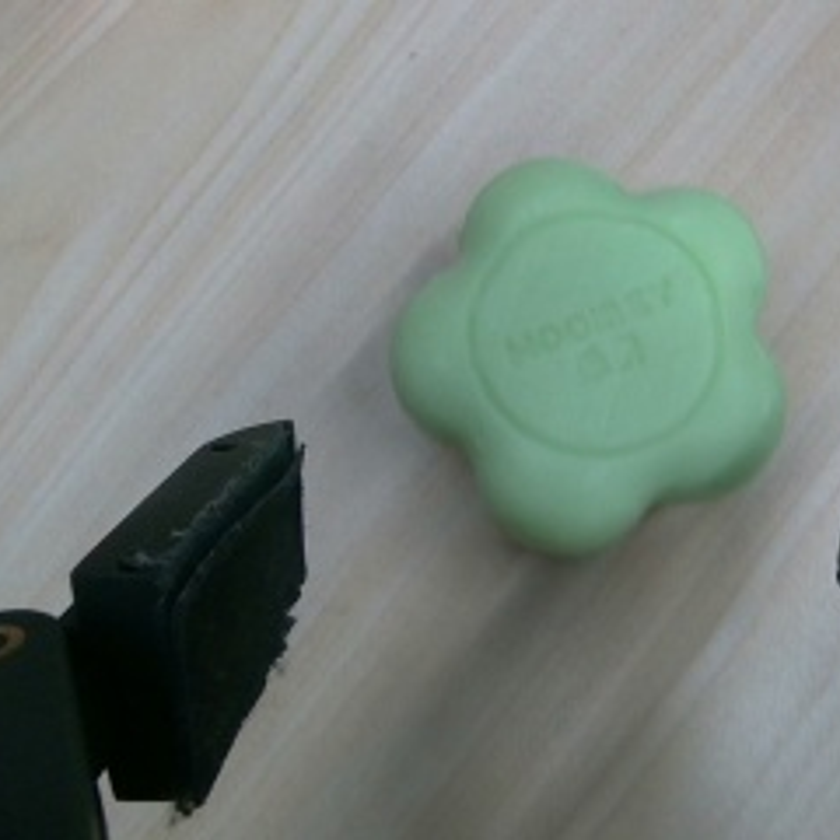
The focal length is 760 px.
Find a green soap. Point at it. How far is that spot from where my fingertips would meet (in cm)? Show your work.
Where the fingertips would meet: at (572, 470), depth ≈ 11.4 cm
Green soap: at (582, 358), depth ≈ 11.7 cm
Forward = object depth - fingertip depth = 11.7 - 11.4 = 0.3 cm
Right of the fingertips ≈ 0.2 cm
Down from the fingertips ≈ -1.7 cm
Straight-line distance = sqrt(forward^2 + right^2 + down^2) = sqrt(0.3^2 + 0.2^2 + (-1.7)^2) = 1.7 cm
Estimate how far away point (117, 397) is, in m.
0.16
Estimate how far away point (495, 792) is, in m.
0.14
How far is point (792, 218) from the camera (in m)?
0.15
